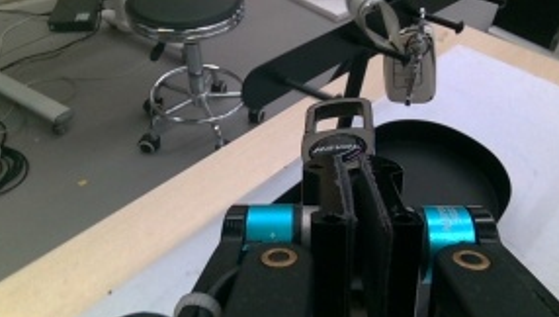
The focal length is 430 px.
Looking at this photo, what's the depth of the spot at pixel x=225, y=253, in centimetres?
8.2 centimetres.
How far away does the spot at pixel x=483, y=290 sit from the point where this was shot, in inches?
2.4 inches.
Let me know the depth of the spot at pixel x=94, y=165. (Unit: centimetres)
135.3 centimetres.
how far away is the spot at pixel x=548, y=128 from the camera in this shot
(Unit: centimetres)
50.6 centimetres.
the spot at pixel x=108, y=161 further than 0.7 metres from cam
Yes.
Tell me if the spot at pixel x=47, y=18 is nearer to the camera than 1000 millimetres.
No.
